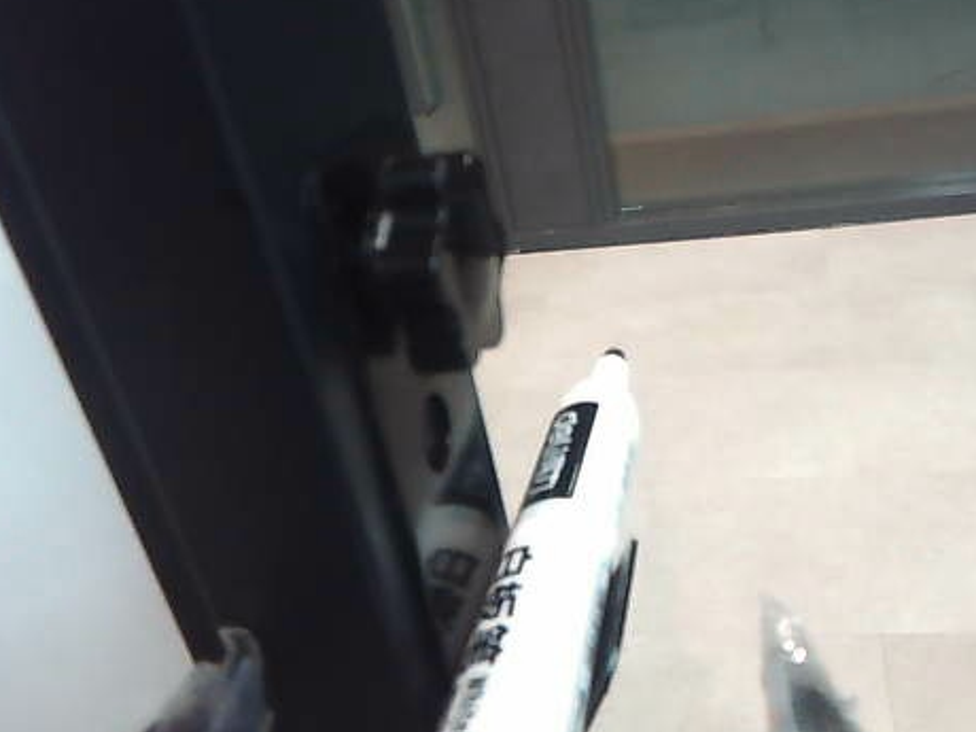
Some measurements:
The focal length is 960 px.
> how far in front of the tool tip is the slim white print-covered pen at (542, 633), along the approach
0.010 metres
